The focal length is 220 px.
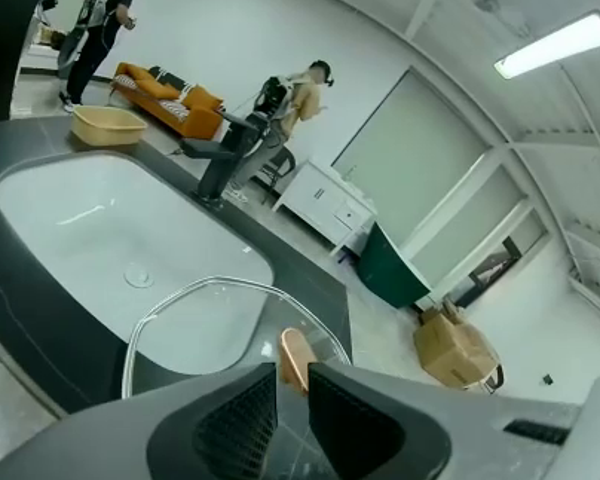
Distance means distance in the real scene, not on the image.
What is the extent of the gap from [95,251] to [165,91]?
327.9 centimetres

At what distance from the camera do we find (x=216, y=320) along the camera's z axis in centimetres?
25.9

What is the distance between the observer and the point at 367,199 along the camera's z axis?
3059mm

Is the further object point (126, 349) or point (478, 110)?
point (478, 110)

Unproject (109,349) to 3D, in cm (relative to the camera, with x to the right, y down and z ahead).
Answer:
(-17.6, 10.0, 15.4)

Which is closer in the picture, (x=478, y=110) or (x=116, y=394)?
(x=116, y=394)

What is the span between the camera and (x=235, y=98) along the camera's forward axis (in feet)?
9.405

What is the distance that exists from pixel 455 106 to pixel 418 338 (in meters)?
3.136

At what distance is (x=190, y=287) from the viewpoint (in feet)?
0.860

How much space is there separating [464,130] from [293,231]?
9.200 ft

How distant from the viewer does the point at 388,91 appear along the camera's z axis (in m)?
2.614

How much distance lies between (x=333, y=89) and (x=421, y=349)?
3490mm

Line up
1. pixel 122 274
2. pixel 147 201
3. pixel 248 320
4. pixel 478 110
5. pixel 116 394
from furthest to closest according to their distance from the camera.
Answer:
pixel 478 110, pixel 147 201, pixel 122 274, pixel 248 320, pixel 116 394

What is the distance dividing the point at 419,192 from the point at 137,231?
339.1 centimetres

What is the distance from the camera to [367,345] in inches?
74.71

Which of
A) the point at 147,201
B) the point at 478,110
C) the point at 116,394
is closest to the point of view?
the point at 116,394

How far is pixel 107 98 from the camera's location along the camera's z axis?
7.807ft

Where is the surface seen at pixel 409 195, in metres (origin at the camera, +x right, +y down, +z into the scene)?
(1.574, -0.656, 3.049)

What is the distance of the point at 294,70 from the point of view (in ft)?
8.724

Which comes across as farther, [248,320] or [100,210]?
[100,210]

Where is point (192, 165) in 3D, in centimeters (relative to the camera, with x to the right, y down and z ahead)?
(-123.8, -87.4, 239.2)

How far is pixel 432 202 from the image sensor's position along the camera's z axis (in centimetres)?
302.5

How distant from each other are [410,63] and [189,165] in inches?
123.43
